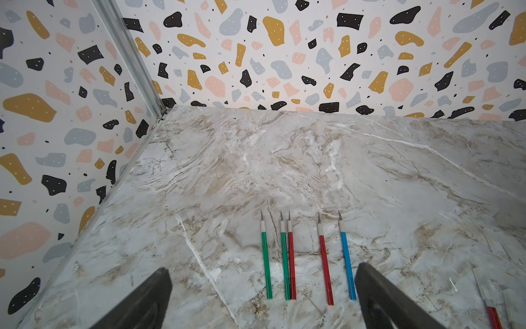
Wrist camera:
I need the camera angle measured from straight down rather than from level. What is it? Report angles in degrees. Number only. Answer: 41
